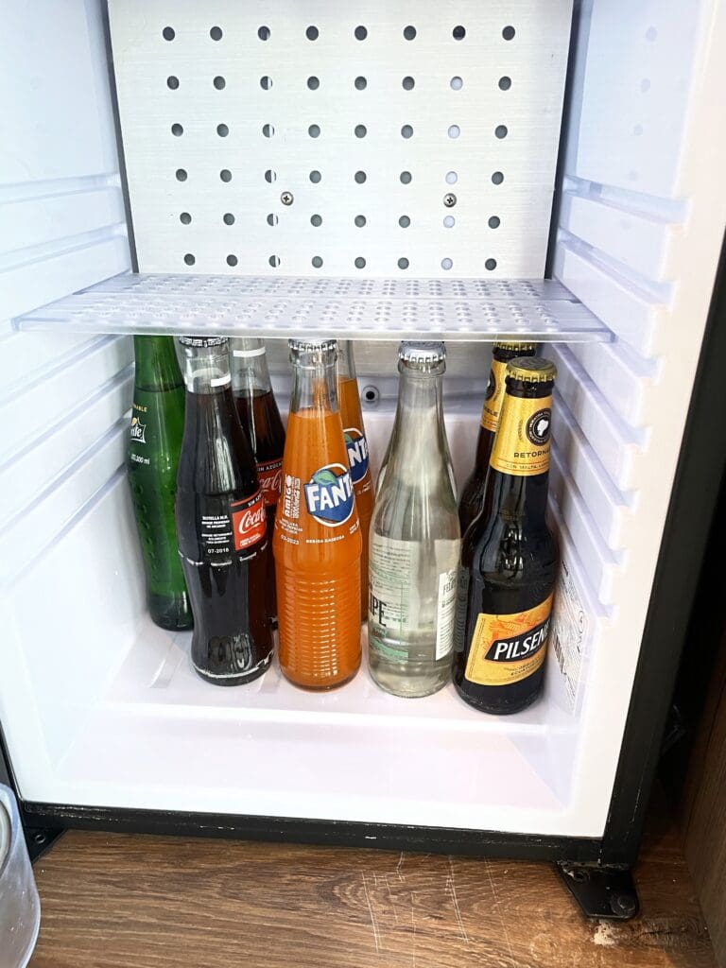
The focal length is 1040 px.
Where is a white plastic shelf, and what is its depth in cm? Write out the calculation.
Pixel: (325, 308)
Edges: (21, 318), (606, 327)
Apparent size = √((606 - 21)² + (327 - 318)²) = 585 px
True size ≈ 34.0 cm
Distance from the camera = focal length · true size / apparent size = 1040 · 34.0 / 585 = 60.4 cm
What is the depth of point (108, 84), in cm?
67.4
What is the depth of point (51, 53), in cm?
61.0
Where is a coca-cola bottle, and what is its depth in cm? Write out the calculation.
Pixel: (219, 525)
Edges: (205, 338), (234, 684)
Apparent size = √((234 - 205)² + (684 - 338)²) = 347 px
True size ≈ 22.2 cm
Distance from the camera = focal length · true size / apparent size = 1040 · 22.2 / 347 = 66.5 cm
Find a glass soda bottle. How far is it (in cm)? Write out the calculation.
Pixel: (414, 536)
Edges: (408, 693), (423, 345)
Apparent size = √((423 - 408)² + (693 - 345)²) = 348 px
True size ≈ 22.7 cm
Distance from the camera = focal length · true size / apparent size = 1040 · 22.7 / 348 = 67.8 cm
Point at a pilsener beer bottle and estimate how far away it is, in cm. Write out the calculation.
Pixel: (509, 554)
Edges: (492, 711), (532, 356)
Apparent size = √((532 - 492)² + (711 - 356)²) = 357 px
True size ≈ 22.0 cm
Distance from the camera = focal length · true size / apparent size = 1040 · 22.0 / 357 = 64.1 cm
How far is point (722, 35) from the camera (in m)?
0.463
